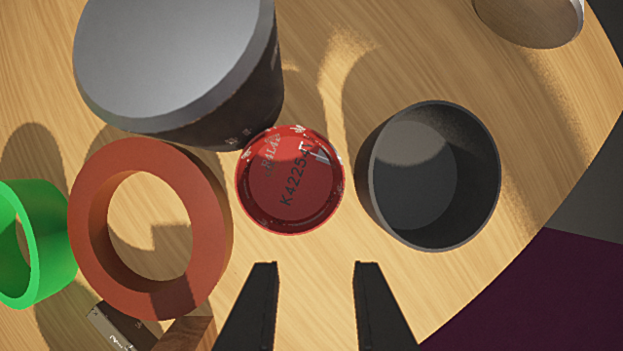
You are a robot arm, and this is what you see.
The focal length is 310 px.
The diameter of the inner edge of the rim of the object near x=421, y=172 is 3 inches.
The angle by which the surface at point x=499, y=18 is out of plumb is 0 deg.
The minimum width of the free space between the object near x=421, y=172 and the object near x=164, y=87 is 2 inches.
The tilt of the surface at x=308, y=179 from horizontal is 0 deg.
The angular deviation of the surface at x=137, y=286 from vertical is 1 deg.
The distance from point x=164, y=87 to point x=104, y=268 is 6 inches.
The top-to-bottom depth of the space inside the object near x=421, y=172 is 2 inches.
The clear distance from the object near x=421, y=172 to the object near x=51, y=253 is 8 inches.
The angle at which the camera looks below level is 87 deg.
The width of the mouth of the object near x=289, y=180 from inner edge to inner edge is 2 inches.
